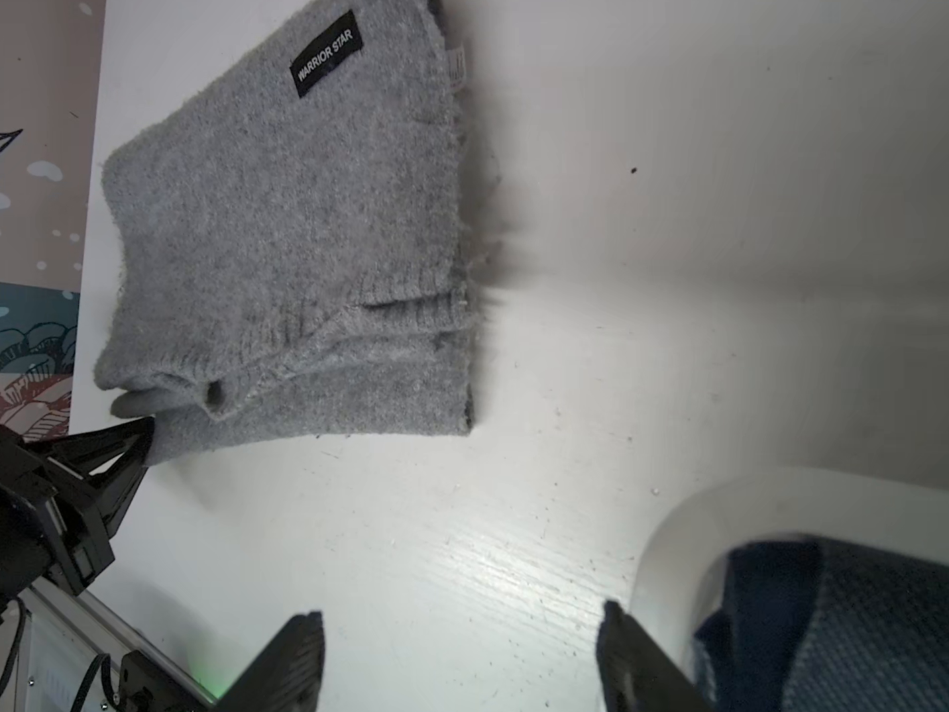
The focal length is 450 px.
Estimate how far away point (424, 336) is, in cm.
23.0
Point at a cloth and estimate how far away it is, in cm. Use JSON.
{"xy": [282, 200], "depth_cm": 25.7}
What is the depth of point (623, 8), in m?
0.213
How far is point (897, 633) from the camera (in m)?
0.104
